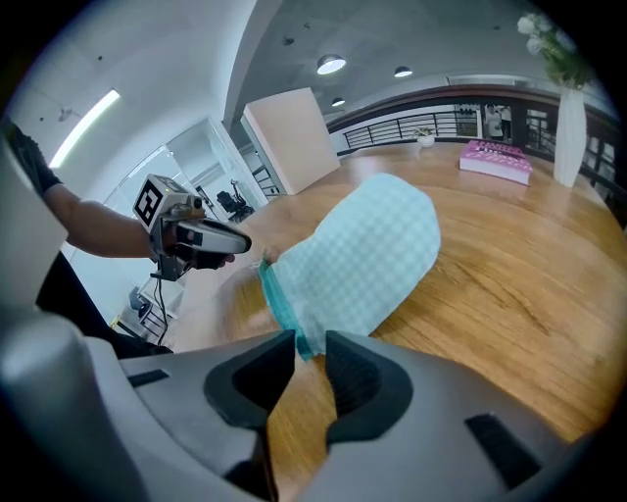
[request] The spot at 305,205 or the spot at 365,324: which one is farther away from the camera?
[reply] The spot at 305,205.
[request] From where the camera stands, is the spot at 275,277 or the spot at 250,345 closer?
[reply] The spot at 250,345.
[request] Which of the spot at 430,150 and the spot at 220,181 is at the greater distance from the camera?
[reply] The spot at 220,181.
